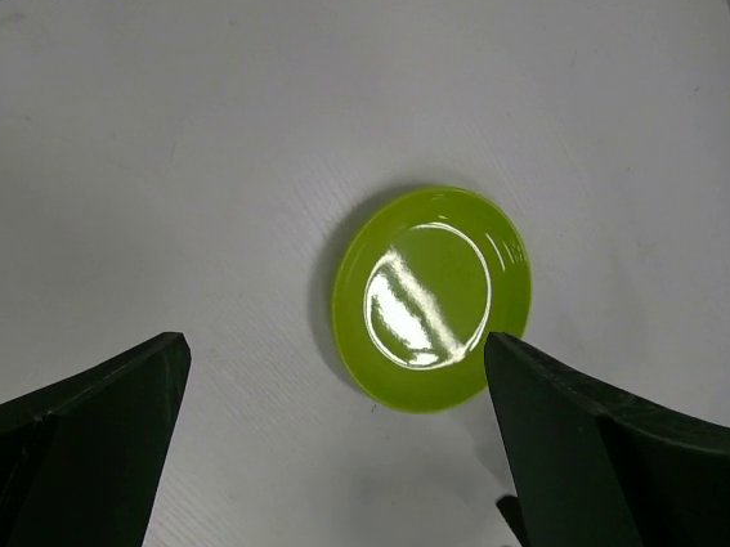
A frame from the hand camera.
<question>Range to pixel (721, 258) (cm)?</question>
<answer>Estimated at 45.9 cm.</answer>
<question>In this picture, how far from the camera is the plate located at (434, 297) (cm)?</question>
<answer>About 34.0 cm.</answer>
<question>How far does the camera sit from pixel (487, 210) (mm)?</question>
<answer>It's 336 mm away.</answer>
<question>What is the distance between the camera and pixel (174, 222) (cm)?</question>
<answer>Maybe 27.4 cm.</answer>
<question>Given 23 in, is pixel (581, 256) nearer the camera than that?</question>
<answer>Yes.</answer>
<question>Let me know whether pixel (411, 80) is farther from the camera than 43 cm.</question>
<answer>No.</answer>
